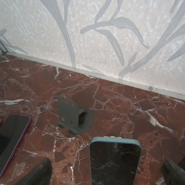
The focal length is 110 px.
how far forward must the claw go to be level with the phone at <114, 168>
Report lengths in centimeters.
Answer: Approximately 4.5cm.
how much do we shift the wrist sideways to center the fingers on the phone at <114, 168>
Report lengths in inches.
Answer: Just about 0.6in to the right.
